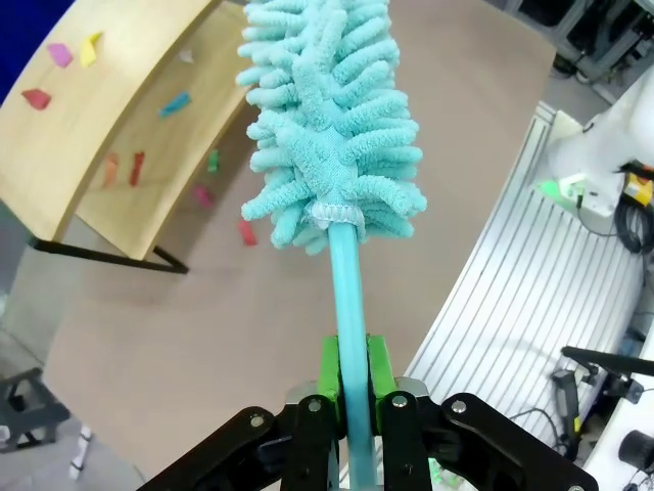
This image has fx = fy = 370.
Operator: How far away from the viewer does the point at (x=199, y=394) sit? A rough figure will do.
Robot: 577 mm
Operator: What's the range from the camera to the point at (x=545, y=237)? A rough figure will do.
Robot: 737 mm
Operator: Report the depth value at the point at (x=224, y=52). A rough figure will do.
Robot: 473 mm
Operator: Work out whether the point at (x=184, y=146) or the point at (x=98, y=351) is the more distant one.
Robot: the point at (x=98, y=351)
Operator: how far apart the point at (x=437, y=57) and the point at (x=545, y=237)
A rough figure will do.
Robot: 452 mm
